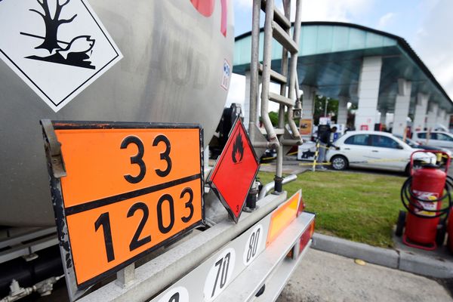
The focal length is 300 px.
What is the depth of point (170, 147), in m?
0.791
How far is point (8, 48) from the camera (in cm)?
68.8
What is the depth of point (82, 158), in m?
0.661
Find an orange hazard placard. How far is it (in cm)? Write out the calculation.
Position in the image: (123, 190)
Endpoints: (63, 249), (197, 125)
Size in the image = √((197 − 63)² + (249 − 125)²) = 183 px
Physical size ≈ 43.4 cm
Depth = focal length × physical size ÷ size in the image = 300 × 43.4 ÷ 183 = 71.1 cm
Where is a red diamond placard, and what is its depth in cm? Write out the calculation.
Position in the image: (235, 171)
Endpoints: (232, 219), (240, 118)
Size in the image = √((240 − 232)² + (219 − 118)²) = 101 px
Physical size ≈ 34.4 cm
Depth = focal length × physical size ÷ size in the image = 300 × 34.4 ÷ 101 = 102.2 cm
